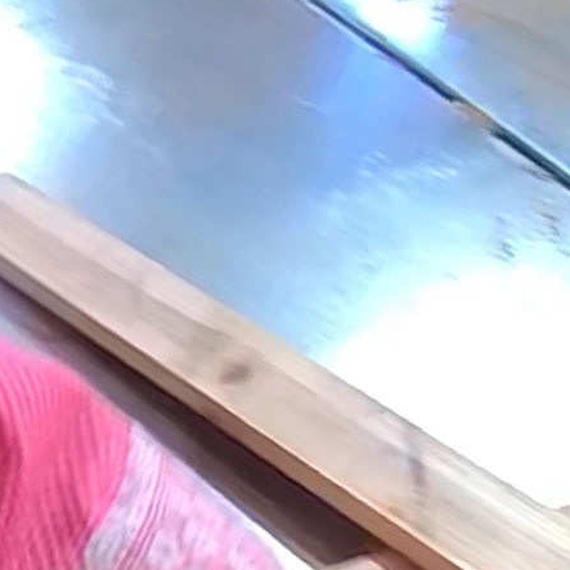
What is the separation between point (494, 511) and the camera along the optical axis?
43.8 centimetres

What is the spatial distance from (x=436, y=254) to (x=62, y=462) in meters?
0.458

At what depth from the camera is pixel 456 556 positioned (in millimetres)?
417

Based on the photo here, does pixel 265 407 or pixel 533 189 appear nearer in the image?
pixel 265 407

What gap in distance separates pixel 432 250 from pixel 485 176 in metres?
0.096

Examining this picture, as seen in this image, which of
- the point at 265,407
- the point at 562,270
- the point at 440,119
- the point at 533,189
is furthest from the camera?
the point at 440,119

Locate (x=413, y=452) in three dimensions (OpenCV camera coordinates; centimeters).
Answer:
(6.3, 8.2, 46.5)

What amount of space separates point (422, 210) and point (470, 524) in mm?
290

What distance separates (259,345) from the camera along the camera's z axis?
52.4 centimetres

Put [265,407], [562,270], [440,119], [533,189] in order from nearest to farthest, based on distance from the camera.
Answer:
[265,407], [562,270], [533,189], [440,119]

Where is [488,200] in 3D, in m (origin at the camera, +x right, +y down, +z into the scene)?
(0.142, -0.058, 0.685)

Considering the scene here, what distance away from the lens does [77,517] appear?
207 millimetres

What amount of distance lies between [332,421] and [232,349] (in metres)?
0.073

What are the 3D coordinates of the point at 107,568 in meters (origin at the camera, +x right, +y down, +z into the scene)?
(-0.040, 0.063, 0.208)

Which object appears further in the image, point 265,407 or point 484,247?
point 484,247

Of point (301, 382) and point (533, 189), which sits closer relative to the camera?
point (301, 382)

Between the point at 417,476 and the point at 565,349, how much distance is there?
17.2 centimetres

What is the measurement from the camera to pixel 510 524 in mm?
433

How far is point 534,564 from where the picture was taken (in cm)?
41.6

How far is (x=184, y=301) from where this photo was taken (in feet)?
1.798

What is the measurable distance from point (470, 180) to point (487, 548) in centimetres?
34.0

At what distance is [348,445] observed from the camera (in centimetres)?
46.9

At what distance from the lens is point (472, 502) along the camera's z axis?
1.451 ft
